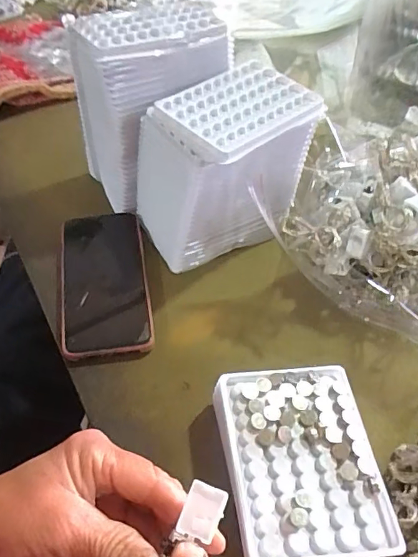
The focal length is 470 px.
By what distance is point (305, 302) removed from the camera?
44.3 centimetres

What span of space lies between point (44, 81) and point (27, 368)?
1.279 feet

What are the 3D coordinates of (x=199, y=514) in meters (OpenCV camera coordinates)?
(-0.005, 0.123, 0.236)

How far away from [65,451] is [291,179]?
284 millimetres

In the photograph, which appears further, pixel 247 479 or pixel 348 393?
pixel 348 393

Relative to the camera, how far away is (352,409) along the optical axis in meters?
0.34

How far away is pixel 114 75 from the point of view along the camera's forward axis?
398 mm

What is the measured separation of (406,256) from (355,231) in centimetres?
4.8

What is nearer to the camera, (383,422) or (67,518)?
(67,518)

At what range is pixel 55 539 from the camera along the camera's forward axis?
22.2cm

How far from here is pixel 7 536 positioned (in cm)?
22.3

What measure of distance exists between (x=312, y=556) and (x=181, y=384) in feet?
0.52

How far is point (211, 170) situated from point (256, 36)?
0.47 metres

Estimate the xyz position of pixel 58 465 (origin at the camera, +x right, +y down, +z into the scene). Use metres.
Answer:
(-0.083, 0.103, 0.248)

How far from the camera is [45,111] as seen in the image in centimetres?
62.3

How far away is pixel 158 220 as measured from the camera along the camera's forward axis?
459 millimetres

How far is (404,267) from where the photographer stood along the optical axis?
413mm

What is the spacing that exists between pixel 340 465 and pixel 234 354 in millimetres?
130

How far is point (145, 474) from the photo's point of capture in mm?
249

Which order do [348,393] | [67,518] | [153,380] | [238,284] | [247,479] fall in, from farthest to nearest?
[238,284] > [153,380] > [348,393] > [247,479] > [67,518]

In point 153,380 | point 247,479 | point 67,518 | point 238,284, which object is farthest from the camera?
point 238,284

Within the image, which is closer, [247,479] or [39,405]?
[247,479]

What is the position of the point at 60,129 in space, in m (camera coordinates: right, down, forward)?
(-0.190, -0.187, 0.611)
